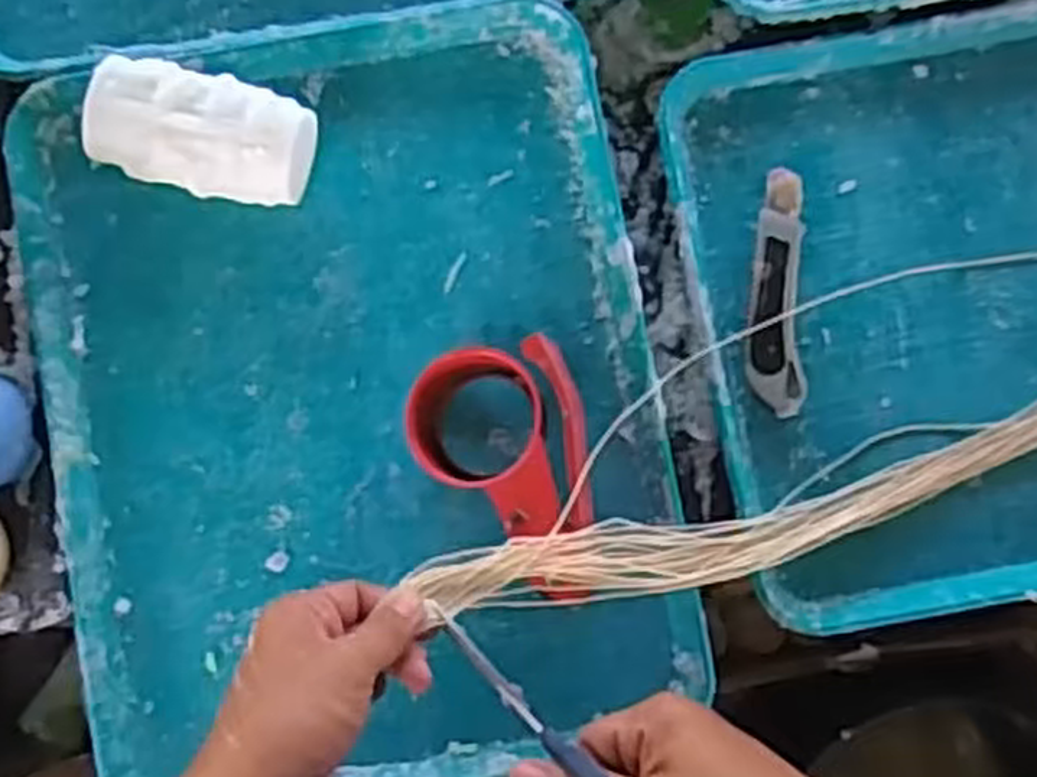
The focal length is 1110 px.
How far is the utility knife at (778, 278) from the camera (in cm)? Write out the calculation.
Edges: (775, 167), (777, 417)
Real size across the view ≈ 14.8 cm
Apparent size = sqrt((777 - 775)^2 + (417 - 167)^2) = 250 px
Depth = focal length * real size / apparent size = 1110 * 14.8 / 250 = 65.7 cm
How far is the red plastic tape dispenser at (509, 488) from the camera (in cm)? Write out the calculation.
Edges: (533, 333), (533, 536)
Real size across the view ≈ 11.4 cm
Apparent size = 536 - 333 = 203 px
Depth = focal length * real size / apparent size = 1110 * 11.4 / 203 = 62.3 cm
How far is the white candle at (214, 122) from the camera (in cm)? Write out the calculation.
Edges: (82, 103), (314, 161)
Real size across the view ≈ 13.7 cm
Apparent size = sqrt((314 - 82)^2 + (161 - 103)^2) = 239 px
Depth = focal length * real size / apparent size = 1110 * 13.7 / 239 = 63.6 cm
